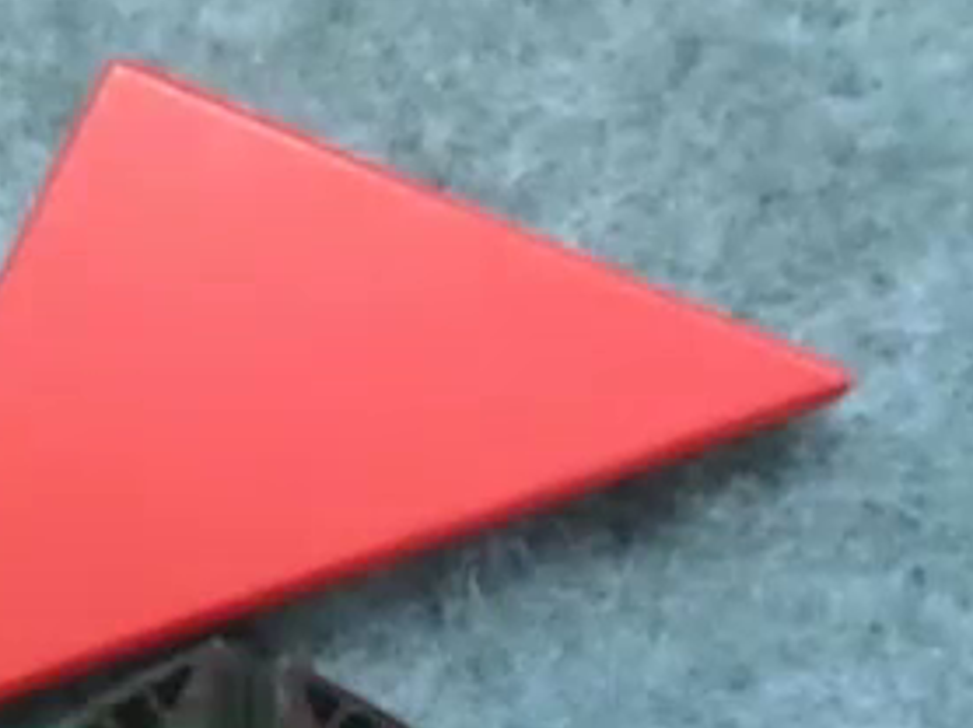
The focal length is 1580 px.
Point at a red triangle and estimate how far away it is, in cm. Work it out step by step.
Location: (243, 397)
Endpoints: (116, 63), (307, 593)
Span in the image = √((307 - 116)² + (593 - 63)²) = 563 px
Actual span ≈ 4.7 cm
Depth = focal length · actual span / span in the image = 1580 · 4.7 / 563 = 13.2 cm
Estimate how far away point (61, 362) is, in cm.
13.0
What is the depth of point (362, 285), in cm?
12.9
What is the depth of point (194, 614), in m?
0.126
